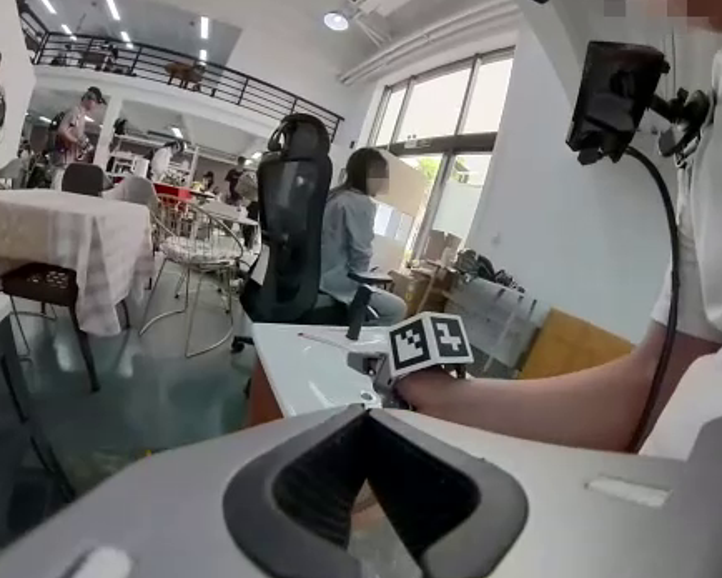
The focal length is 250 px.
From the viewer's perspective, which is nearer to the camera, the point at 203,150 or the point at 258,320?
the point at 258,320

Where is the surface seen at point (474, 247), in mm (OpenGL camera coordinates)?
(1439, 526, -2976)

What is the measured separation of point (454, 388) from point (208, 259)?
1.240m

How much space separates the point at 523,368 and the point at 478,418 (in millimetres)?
2674

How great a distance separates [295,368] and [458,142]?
4246mm

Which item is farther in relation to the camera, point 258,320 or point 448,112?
point 448,112

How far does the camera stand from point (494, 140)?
9.879 ft

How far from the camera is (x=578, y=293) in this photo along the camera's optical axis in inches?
78.52

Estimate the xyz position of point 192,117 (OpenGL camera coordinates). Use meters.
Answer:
(-3.760, 3.800, -4.295)

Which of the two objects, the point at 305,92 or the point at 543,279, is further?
the point at 305,92

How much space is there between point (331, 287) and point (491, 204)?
8.715 feet

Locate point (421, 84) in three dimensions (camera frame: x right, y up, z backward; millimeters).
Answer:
(1272, 4323, -4324)

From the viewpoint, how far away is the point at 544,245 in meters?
2.286

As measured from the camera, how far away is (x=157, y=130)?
184.71 inches

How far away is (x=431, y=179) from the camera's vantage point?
396.6cm

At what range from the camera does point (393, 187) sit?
332.9 centimetres

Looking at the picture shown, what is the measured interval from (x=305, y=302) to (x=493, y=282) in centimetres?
200.4

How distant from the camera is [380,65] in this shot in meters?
4.475

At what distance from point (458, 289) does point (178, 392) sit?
2.850 meters

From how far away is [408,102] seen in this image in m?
4.583

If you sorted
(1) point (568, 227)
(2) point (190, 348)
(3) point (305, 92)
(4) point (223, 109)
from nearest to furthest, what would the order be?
(2) point (190, 348) → (1) point (568, 227) → (4) point (223, 109) → (3) point (305, 92)

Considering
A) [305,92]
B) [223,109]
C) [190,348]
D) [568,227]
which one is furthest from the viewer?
[305,92]

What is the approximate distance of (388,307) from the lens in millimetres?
1345
